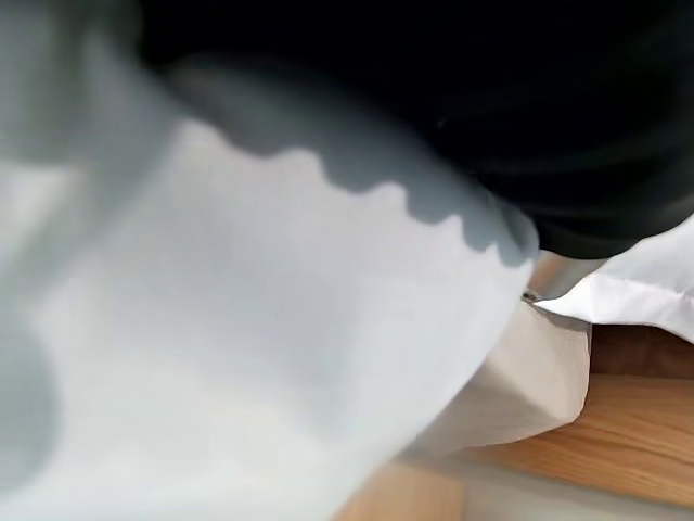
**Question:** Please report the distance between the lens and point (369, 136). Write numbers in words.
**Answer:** eight centimetres

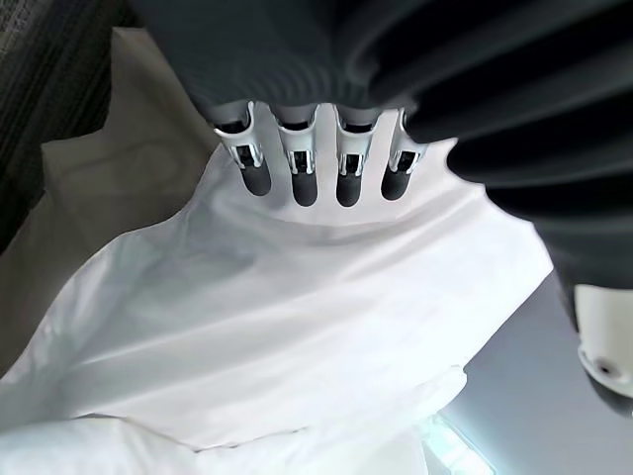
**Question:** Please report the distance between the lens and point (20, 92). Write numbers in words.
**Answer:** forty-six centimetres

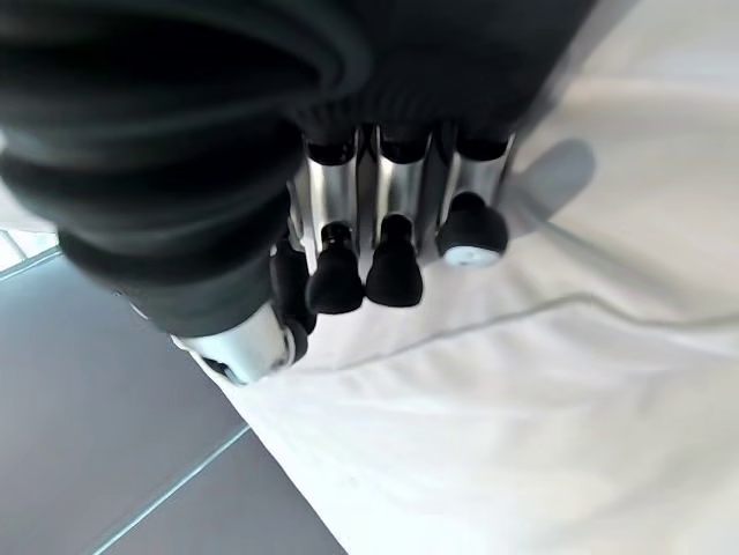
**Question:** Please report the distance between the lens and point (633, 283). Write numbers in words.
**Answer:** fourteen centimetres

